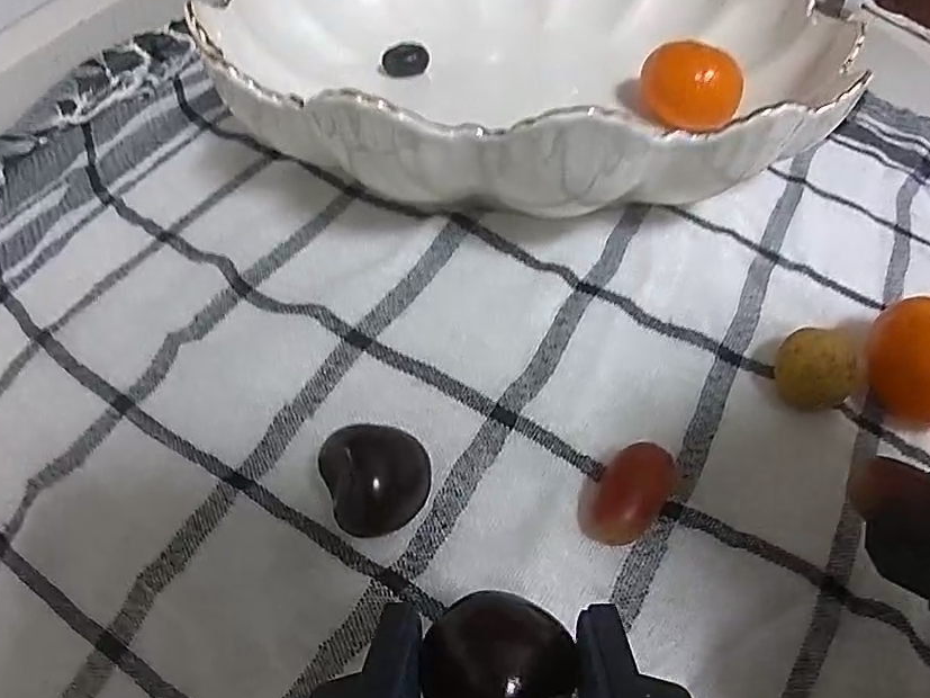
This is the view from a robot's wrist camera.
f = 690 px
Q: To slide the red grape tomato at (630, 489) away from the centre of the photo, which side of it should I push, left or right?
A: left
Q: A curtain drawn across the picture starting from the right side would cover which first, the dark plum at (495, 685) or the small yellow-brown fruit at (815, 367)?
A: the small yellow-brown fruit
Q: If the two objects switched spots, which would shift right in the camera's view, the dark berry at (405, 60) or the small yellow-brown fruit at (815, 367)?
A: the dark berry
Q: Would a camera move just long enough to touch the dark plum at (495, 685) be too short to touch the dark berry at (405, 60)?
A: yes
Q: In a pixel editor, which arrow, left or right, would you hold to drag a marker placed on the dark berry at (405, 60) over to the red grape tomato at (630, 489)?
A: right
